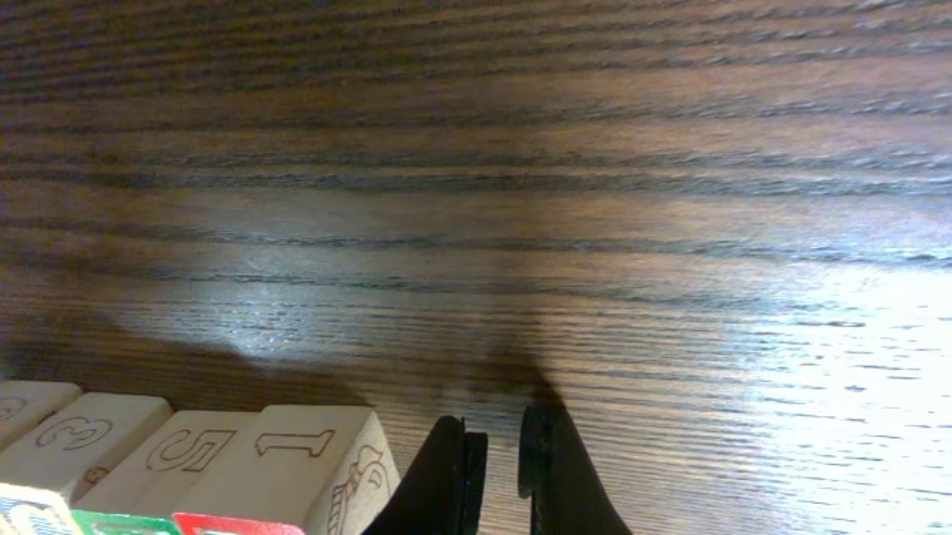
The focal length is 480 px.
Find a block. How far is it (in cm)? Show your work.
Position in the image: (305, 477)
Endpoints: (211, 470), (394, 470)
Size in pixels = 394 - 211 = 183 px
Real size ≈ 3.8 cm
Depth = focal length · real size / size in pixels = 480 · 3.8 / 183 = 10.0 cm
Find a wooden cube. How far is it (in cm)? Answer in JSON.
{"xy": [127, 506], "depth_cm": 9.7}
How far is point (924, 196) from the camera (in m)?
0.07
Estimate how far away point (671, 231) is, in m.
0.07
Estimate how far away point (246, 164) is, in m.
0.09
